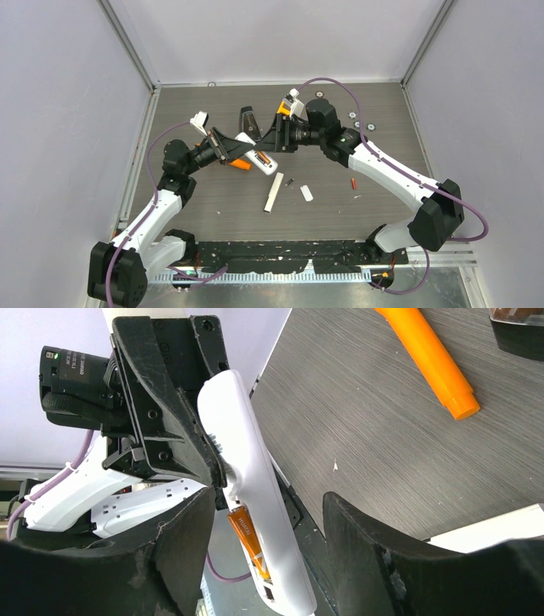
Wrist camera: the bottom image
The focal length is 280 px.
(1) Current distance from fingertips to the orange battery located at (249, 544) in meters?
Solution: 0.030 m
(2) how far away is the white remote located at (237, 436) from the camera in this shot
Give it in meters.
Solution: 0.143 m
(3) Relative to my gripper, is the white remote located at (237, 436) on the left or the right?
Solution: left
